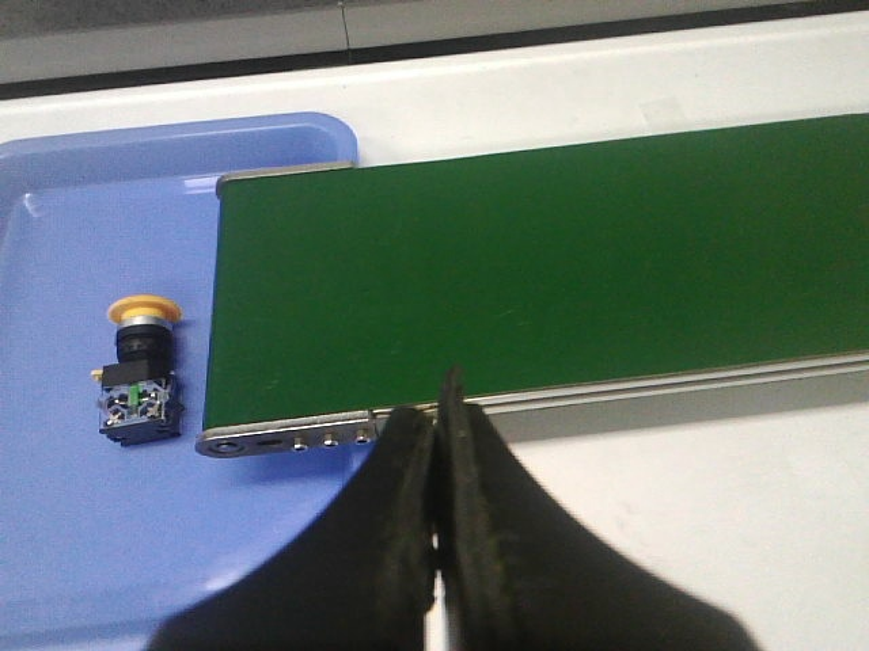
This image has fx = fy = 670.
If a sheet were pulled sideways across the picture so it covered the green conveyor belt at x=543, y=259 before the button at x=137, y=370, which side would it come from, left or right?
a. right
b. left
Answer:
a
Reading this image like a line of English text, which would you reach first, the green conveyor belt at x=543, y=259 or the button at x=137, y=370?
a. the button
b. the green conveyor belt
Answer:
a
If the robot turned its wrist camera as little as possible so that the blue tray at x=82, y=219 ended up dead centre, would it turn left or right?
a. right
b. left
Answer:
b
